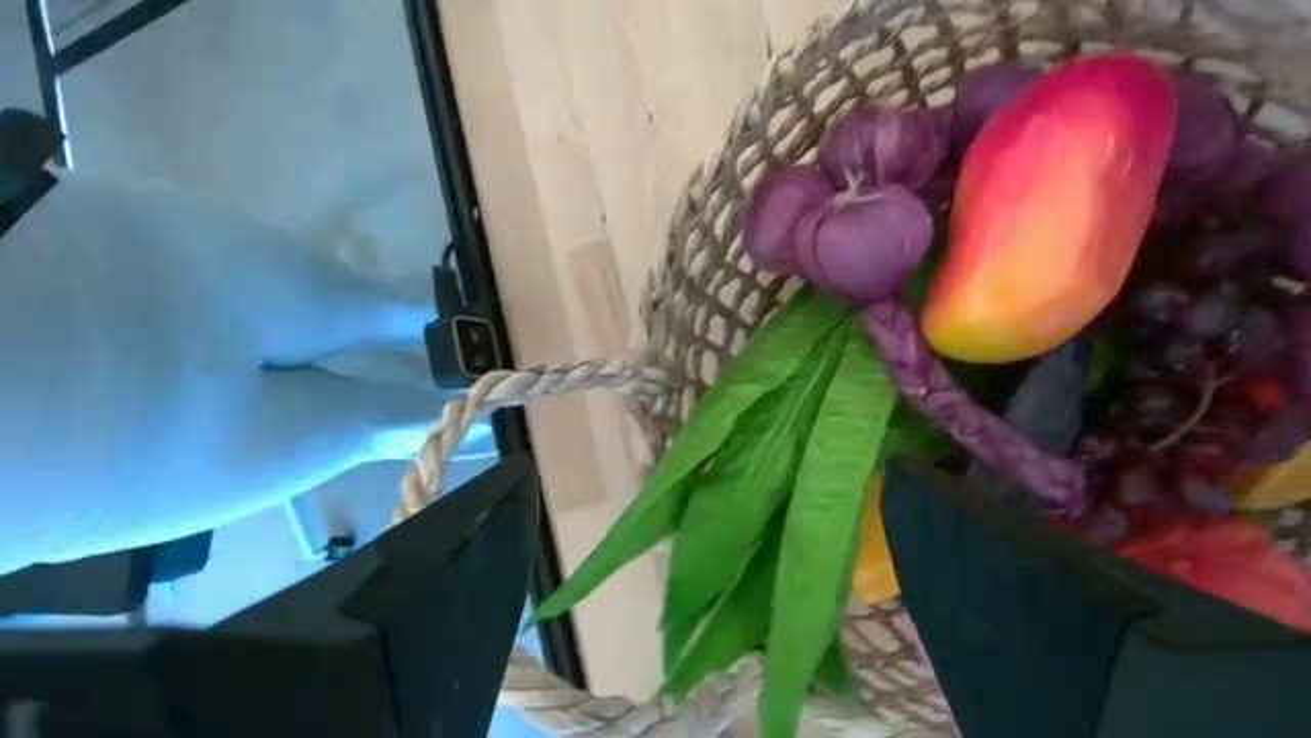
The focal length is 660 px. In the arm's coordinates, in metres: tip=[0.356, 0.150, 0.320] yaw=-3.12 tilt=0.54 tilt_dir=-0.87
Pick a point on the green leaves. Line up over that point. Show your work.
Green leaves: at (797, 472)
Spot straight below the gripper: (819, 432)
Offset right in the image ~ -0.008 m
Offset up in the image ~ -0.015 m
Image right, in the arm's axes = (cos(yaw), sin(yaw)) = (cos(-3.12), sin(-3.12)) = (-1.000, -0.022)
Image up, in the arm's axes = (-sin(yaw), cos(yaw)) = (0.022, -1.000)
Move = offset right * image right + offset up * image up = -0.008 * (-1.000, -0.022) + (-0.015) * (0.022, -1.000) = (0.008, 0.015) m
New position = tip + move = (0.356, 0.150) + (0.008, 0.015) = (0.364, 0.165) m
Length of the move = sqrt(0.008**2 + 0.015**2) = 0.017 m
Already lined up (within 0.02 m)? 0.017 < 0.02, so yes
